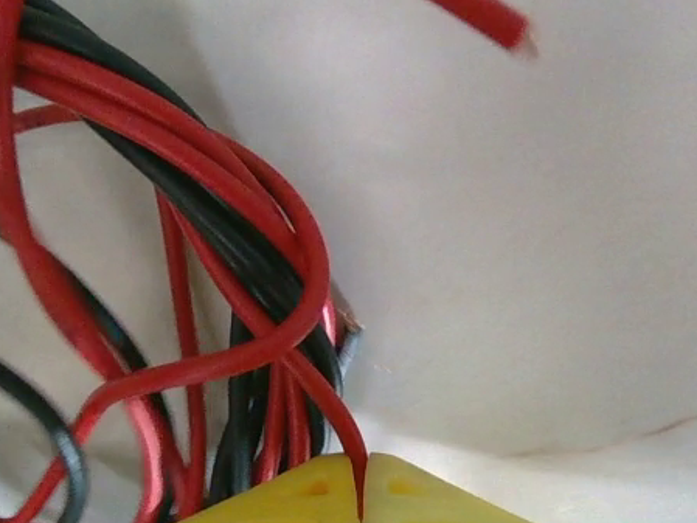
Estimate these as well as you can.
### Estimate how far from the lens pixel column 319, row 207 is. Roughly is fine.
roughly 97 mm

### Kindly provide the distance between pixel column 365, row 218 and pixel column 104, row 65. Roughly is fine.
roughly 42 mm

### Say whether pixel column 658, row 69 is located less than 100 mm from the camera that shot this. Yes or no?
yes

